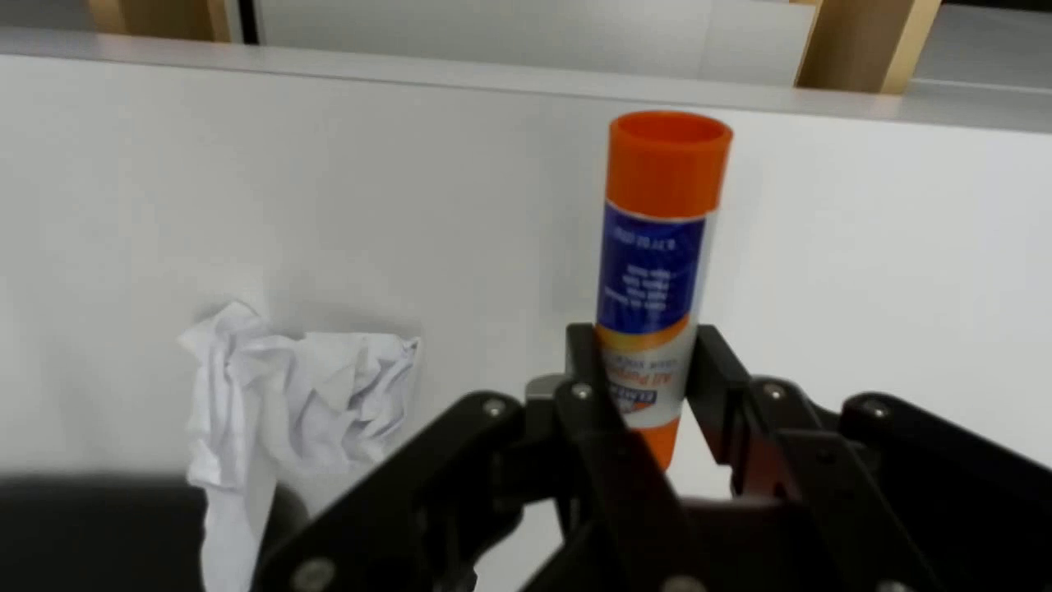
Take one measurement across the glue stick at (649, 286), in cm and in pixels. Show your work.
Real size ≈ 2.5 cm
Endpoints: (599, 277), (701, 296)
Size in pixels = √((701 − 599)² + (296 − 277)²) = 104 px
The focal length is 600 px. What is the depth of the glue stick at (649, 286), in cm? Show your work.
Distance = focal length × real size ÷ size in pixels = 600 × 2.5 ÷ 104 = 14.4 cm
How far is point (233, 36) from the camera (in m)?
0.321
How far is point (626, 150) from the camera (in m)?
0.129
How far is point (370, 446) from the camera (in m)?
0.220
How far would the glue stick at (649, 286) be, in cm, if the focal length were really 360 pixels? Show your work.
Distance = focal length × real size ÷ size in pixels = 360 × 2.5 ÷ 104 = 8.7 cm
